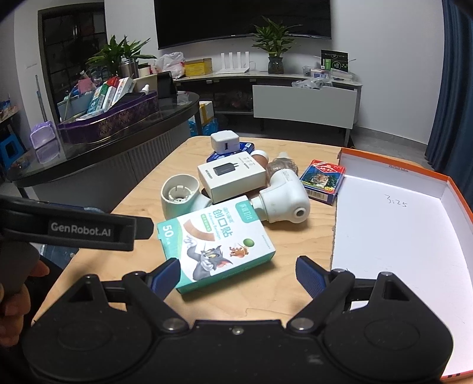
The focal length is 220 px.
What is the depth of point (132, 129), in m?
0.433
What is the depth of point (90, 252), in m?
0.231
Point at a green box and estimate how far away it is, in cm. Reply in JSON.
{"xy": [217, 242], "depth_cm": 18.6}
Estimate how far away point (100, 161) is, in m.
0.385
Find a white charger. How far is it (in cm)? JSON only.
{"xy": [225, 141], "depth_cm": 32.9}
